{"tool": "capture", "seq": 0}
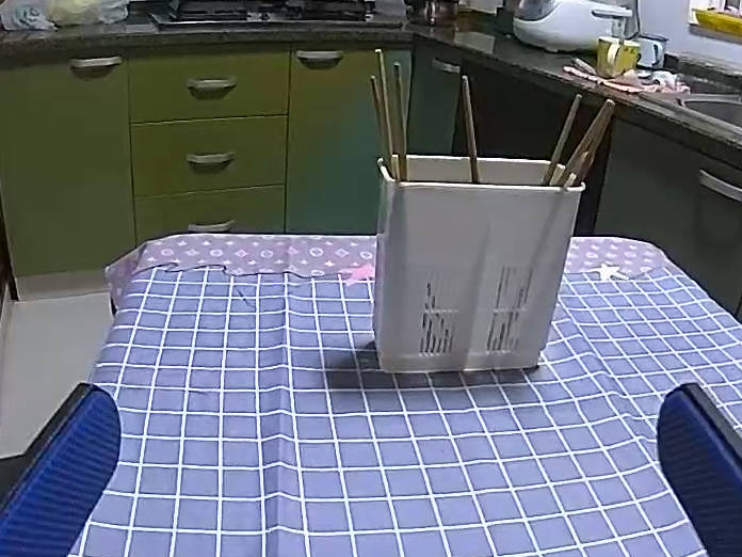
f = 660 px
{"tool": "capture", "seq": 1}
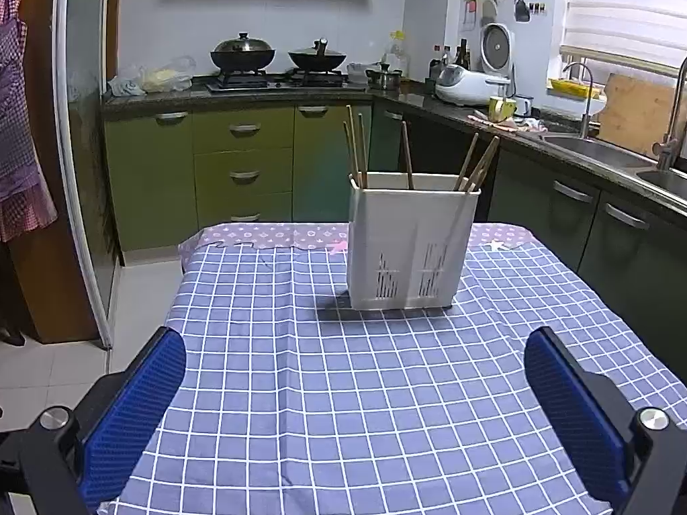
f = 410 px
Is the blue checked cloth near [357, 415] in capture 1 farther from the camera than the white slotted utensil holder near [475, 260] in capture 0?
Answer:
no
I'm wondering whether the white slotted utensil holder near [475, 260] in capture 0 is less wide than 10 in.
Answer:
yes
